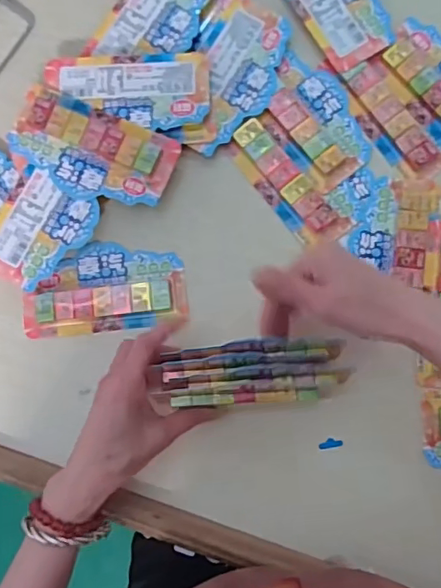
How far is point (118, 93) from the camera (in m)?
0.46
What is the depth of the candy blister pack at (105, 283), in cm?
46.6
